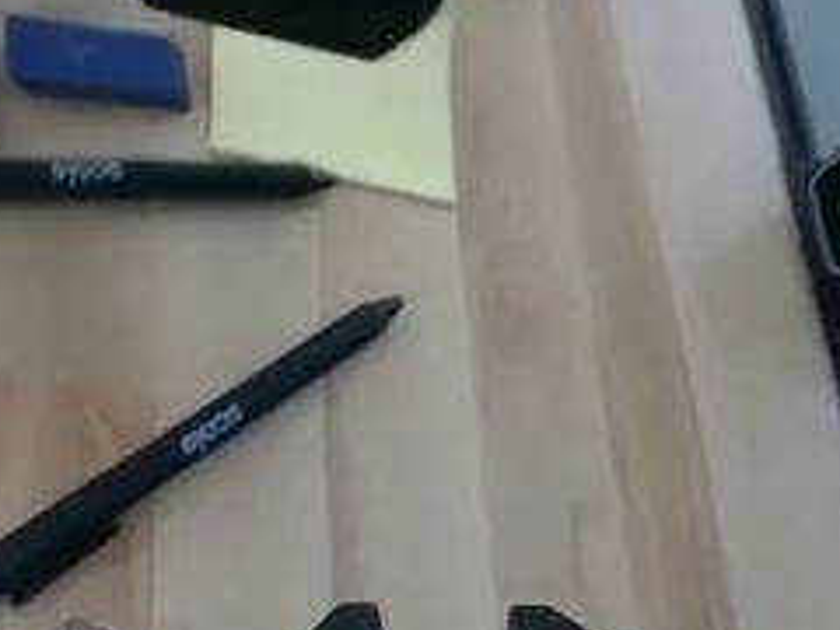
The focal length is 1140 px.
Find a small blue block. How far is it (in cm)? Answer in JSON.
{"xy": [96, 61], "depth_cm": 29.8}
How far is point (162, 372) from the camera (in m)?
0.279
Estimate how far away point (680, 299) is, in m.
0.365
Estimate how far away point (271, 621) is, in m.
0.266
